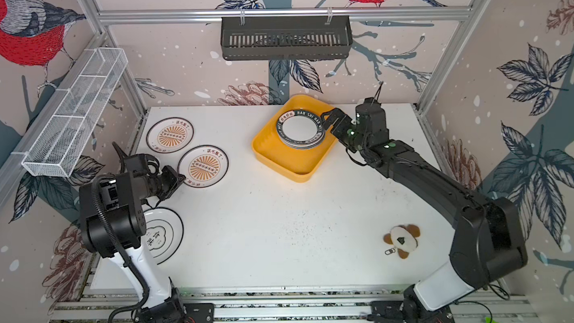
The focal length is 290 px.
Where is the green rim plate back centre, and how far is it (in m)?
(295, 145), 1.051 m
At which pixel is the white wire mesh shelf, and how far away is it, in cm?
(64, 130), 75.0 cm
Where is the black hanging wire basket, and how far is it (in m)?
(255, 38), 0.952 m
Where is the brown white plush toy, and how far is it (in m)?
(404, 238), 0.845 m
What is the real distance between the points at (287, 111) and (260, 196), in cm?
36.1
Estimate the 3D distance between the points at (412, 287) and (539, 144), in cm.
46.2
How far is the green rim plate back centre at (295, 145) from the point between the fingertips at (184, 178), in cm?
40.4
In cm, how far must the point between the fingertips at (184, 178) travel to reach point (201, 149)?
12.6
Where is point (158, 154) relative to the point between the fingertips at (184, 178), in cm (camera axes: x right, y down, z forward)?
-11.1, -7.8, 5.9
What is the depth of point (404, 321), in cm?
72.6
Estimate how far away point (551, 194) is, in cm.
68.5
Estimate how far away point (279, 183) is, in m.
1.000
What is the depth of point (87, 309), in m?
0.772
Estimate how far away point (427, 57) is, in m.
1.085
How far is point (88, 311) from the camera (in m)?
0.772
